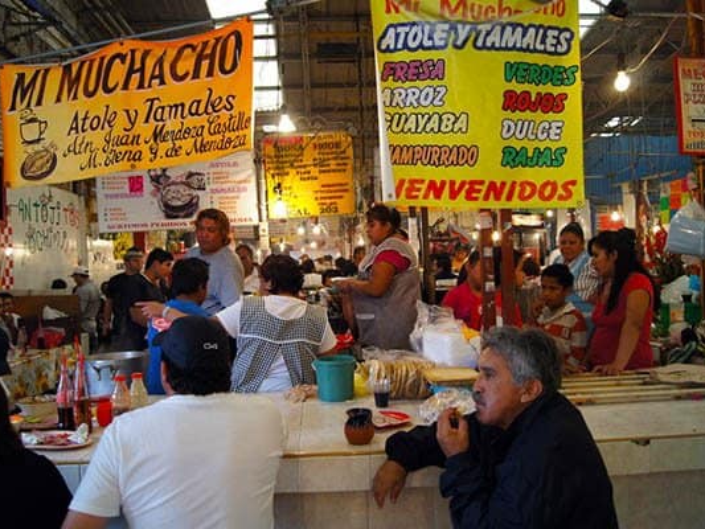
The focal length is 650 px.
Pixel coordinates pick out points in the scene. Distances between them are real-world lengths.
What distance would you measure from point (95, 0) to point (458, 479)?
10.0m

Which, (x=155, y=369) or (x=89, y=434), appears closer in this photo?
(x=89, y=434)

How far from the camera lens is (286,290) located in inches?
146

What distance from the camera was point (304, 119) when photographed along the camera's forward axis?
482 inches

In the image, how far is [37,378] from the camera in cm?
533

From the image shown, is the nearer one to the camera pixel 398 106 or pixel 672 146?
pixel 398 106

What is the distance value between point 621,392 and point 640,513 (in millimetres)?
651

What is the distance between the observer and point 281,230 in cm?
2267

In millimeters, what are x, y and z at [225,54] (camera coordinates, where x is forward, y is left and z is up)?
(4326, 844, 1393)

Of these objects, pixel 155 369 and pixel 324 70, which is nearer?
pixel 155 369

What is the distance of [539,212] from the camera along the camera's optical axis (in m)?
21.6

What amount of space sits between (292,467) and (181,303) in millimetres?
1603

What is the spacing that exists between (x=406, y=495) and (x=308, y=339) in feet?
3.54

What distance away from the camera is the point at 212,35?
4.33 metres

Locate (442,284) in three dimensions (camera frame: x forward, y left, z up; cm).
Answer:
(963, -133, -30)

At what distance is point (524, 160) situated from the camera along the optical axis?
3.44 metres

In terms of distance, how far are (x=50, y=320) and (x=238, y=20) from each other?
198 inches

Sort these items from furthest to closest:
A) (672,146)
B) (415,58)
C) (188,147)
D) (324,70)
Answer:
(672,146) → (324,70) → (188,147) → (415,58)

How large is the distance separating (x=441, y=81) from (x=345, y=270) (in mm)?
9277

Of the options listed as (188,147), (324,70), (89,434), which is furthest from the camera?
(324,70)

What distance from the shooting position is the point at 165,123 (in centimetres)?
441

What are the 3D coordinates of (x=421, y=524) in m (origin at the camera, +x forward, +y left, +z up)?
(2.81, -0.30, -1.12)

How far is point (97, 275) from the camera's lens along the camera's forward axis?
13.9 meters
